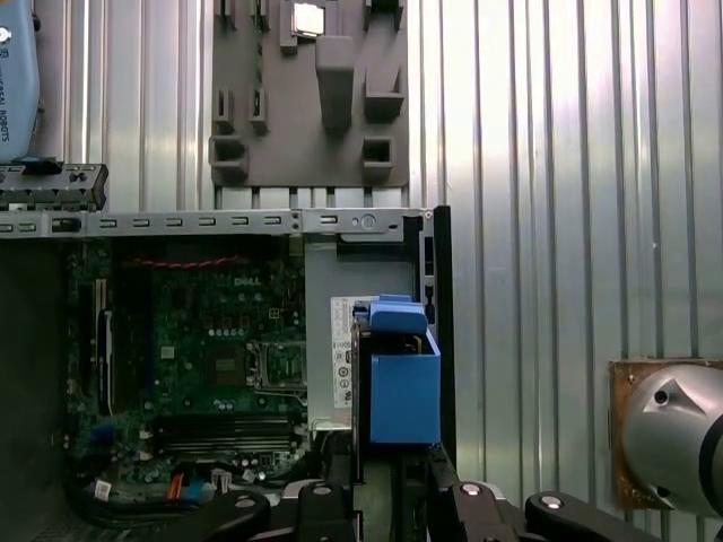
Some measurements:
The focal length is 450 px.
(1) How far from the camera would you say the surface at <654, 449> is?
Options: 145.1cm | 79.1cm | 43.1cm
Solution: 43.1cm
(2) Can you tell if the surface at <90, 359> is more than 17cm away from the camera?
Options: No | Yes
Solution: Yes
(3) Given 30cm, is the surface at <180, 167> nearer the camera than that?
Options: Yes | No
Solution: No
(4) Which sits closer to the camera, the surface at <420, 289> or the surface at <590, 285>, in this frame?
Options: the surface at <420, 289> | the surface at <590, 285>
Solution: the surface at <420, 289>
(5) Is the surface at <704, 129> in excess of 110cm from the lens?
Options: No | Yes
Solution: No
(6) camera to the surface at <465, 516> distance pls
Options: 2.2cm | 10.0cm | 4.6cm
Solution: 10.0cm
